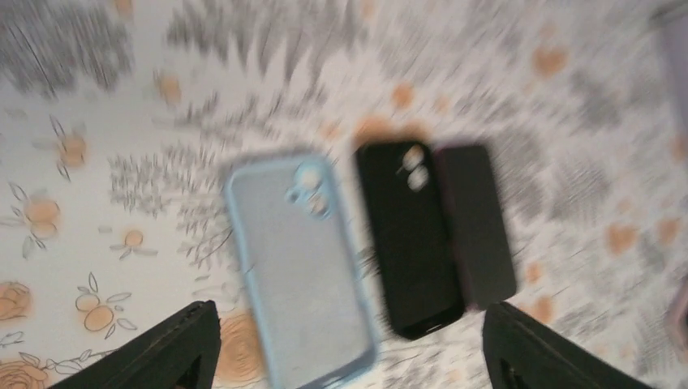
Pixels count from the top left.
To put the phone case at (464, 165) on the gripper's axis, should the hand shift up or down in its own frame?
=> The gripper should go down.
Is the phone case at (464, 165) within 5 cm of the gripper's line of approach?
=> No.
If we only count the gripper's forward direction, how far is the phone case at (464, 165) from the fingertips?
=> 0.224 m from the fingertips.
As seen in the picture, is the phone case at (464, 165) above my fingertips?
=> Yes.
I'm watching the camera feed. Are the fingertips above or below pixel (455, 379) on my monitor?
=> In the photo, the fingertips are above pixel (455, 379).
